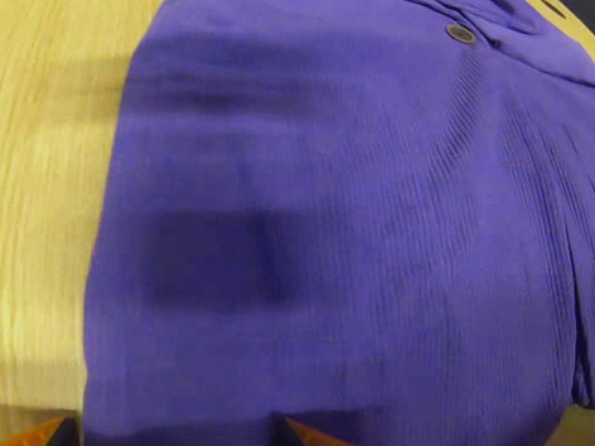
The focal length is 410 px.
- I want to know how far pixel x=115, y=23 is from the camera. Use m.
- Roughly 0.20 m.
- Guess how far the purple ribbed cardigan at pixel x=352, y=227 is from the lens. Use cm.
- It's roughly 17 cm from the lens.
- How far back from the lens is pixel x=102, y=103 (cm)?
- The camera is 17 cm from pixel x=102, y=103.
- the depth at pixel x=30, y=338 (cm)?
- The depth is 12 cm.
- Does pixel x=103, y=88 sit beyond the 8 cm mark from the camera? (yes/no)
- yes
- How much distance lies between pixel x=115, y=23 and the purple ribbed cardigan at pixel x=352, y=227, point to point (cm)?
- Somewhere around 19 cm.
